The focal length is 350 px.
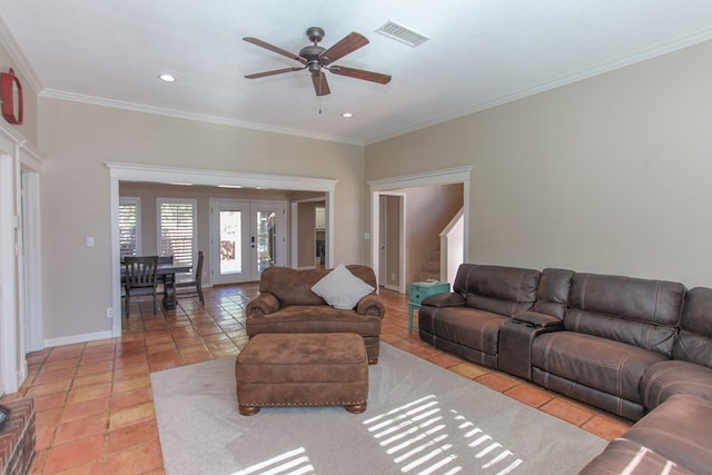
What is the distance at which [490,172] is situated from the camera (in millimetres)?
4480

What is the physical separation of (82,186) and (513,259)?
5311mm

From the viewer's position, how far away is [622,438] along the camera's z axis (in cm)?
167

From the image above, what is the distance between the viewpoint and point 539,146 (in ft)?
13.0

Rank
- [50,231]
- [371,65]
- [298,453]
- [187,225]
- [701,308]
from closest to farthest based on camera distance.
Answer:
[298,453], [701,308], [371,65], [50,231], [187,225]

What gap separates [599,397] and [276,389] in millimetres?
2403

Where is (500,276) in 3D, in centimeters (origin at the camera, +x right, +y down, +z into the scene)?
(162, 44, 398)

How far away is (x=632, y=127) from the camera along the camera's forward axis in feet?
10.7

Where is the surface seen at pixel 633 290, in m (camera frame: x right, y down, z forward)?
(2.33, 0.45, 2.98)

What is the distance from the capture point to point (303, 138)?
6012 mm

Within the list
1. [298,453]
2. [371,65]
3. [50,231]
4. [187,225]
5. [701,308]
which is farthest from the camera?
[187,225]

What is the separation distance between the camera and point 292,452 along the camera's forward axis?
222 centimetres

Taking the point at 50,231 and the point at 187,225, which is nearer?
the point at 50,231

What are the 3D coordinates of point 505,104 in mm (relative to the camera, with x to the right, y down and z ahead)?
(1801, -1607, 4266)

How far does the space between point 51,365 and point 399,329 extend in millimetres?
3900

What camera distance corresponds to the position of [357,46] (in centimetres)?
237

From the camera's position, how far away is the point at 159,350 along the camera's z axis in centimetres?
405

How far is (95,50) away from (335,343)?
3.30 metres

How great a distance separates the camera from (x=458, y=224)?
679cm

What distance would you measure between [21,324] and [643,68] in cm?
607

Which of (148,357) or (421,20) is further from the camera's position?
(148,357)

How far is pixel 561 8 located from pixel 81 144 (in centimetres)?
514

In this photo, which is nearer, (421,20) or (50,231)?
(421,20)
